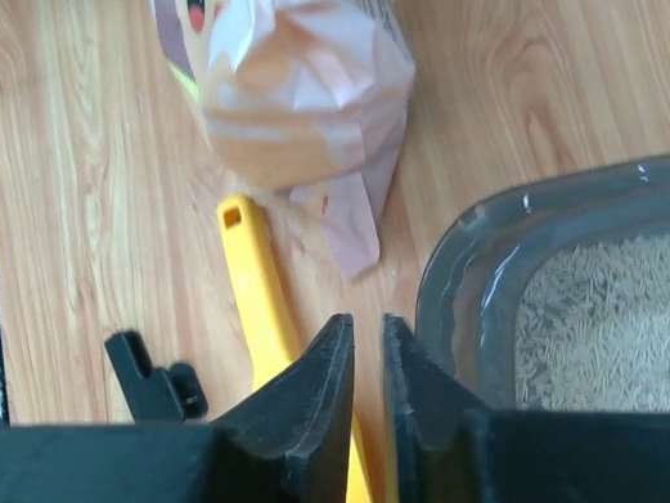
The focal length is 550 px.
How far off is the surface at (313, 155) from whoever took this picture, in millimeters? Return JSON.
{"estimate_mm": 249}

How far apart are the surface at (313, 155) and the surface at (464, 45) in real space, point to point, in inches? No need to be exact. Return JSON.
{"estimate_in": 6}

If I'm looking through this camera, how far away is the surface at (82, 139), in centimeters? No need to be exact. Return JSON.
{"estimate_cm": 38}

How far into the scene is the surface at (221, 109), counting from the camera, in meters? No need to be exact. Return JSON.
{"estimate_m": 0.22}

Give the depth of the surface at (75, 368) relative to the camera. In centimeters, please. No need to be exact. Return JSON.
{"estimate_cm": 35}

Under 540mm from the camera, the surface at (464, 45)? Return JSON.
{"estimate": true}

